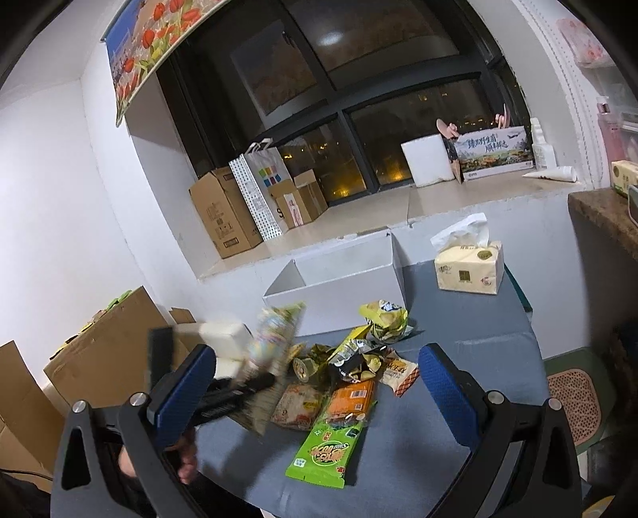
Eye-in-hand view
If I'm looking through this camera, how far away is the orange packet seen at (353, 399)?
A: 54.6 cm
B: 30.5 cm
Answer:
B: 30.5 cm
How do the green packet seen at (325, 454) and the point at (413, 228) compare, which is closer to the camera?
A: the green packet seen at (325, 454)
B: the point at (413, 228)
Answer:
A: the green packet seen at (325, 454)
How far is the tissue pack seen at (471, 267) from me, looking through this camera?
A: 170.9 cm
B: 358.1 cm
C: 38.9 cm
D: 81.6 cm
Answer:
C: 38.9 cm
How far away does the white block seen at (427, 159) sit from the point where this was shot?
A: 44.6 cm
B: 76.3 cm
C: 26.1 cm
D: 130.4 cm
Answer:
B: 76.3 cm
Compute the depth of the white box seen at (339, 287) in camera coordinates.
A: 46.1 cm
B: 4.7 cm
C: 21.5 cm
D: 10.0 cm
Answer:
A: 46.1 cm
As seen in the photo, which lies farther from the camera: the yellow crumpled bag seen at (385, 319) or the point at (276, 129)?
A: the point at (276, 129)
B: the yellow crumpled bag seen at (385, 319)
Answer:
A: the point at (276, 129)
Which lies at the greater depth: the point at (177, 312) or the point at (327, 215)?
A: the point at (177, 312)
B: the point at (327, 215)
Answer:
A: the point at (177, 312)
